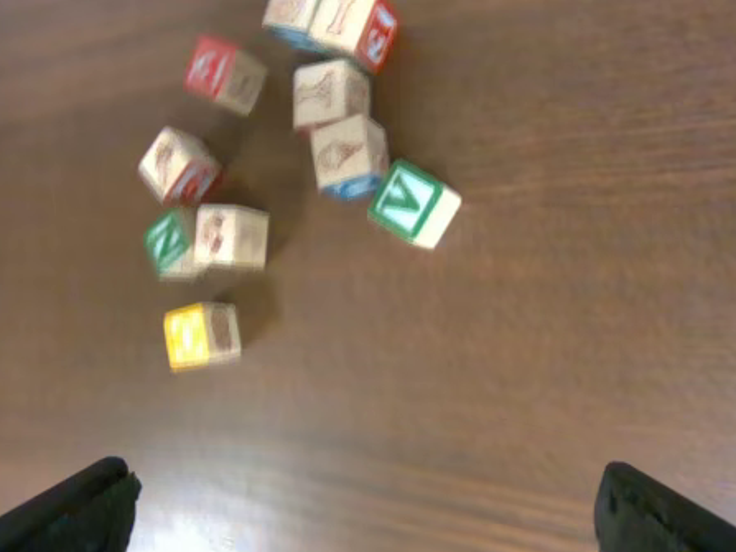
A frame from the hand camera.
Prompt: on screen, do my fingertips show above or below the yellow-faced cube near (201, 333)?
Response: Below.

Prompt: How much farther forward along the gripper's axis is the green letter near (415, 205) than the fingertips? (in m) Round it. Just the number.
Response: 0.17

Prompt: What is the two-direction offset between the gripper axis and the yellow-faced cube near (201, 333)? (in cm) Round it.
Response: left: 9, down: 8

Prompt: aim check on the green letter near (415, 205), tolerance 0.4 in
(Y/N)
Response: N.

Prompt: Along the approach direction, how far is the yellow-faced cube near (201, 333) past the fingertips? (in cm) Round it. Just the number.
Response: 19

